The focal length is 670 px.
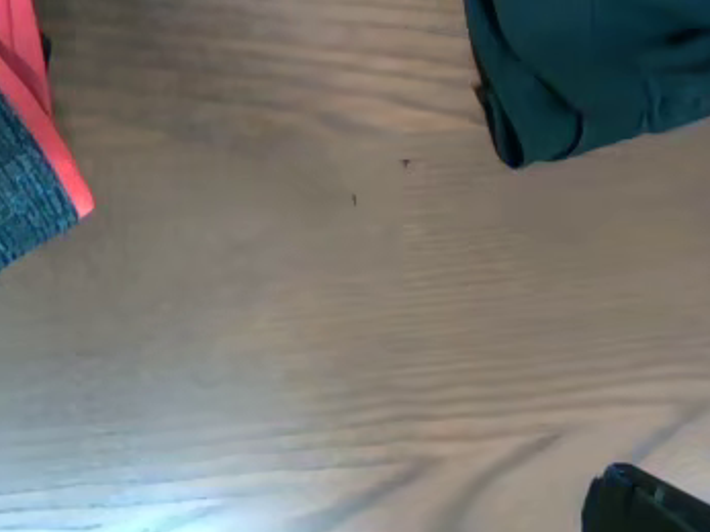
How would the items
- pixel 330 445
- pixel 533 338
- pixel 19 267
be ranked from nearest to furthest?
pixel 19 267 → pixel 330 445 → pixel 533 338

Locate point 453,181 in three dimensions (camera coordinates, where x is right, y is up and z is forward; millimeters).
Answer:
(54, 48, 389)

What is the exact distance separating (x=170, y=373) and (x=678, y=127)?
0.344 m

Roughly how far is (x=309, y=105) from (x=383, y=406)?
16.6cm

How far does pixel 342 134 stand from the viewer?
0.364 meters

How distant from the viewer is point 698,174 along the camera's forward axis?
18.22 inches

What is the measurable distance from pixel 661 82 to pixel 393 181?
175mm

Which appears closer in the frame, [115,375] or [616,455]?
[115,375]

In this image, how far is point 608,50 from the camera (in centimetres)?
41.0

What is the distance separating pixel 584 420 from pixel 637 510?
1.110 feet

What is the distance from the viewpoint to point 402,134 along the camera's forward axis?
37.9cm

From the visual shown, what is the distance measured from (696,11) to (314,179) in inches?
10.33

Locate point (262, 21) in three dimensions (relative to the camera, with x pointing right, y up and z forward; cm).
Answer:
(-5.0, 13.1, 35.3)

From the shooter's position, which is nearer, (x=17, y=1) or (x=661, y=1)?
(x=17, y=1)

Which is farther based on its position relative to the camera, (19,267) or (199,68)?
(199,68)

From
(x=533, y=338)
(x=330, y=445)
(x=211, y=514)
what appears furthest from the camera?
(x=533, y=338)

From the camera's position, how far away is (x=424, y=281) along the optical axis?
1.229 feet

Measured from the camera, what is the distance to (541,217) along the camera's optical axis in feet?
1.344

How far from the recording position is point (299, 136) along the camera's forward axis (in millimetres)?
354

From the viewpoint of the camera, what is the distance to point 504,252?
0.397m

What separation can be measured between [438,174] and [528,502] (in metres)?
0.191

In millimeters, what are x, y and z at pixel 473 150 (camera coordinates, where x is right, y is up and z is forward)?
(67, 67, 397)

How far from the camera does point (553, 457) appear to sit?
0.395m
